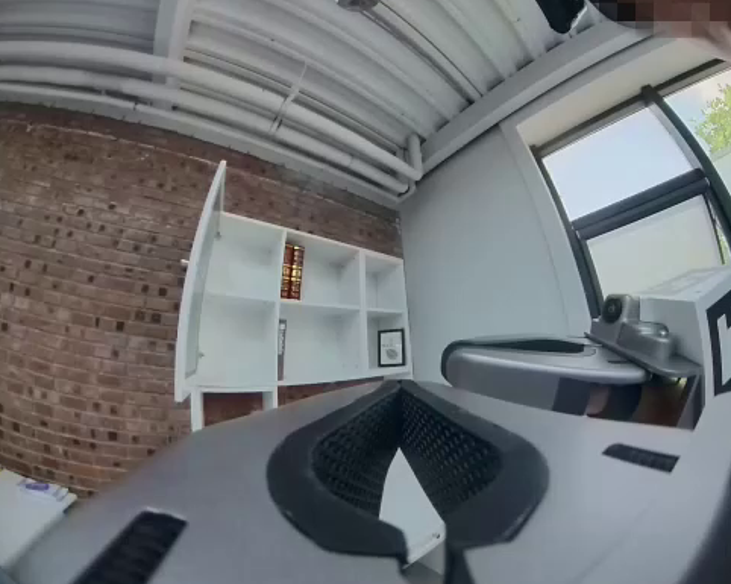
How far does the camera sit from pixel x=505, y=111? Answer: Around 1.017 meters.
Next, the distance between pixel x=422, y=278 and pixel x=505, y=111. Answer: Around 1.288 meters.
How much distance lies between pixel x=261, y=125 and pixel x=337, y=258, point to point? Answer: Around 0.860 meters.
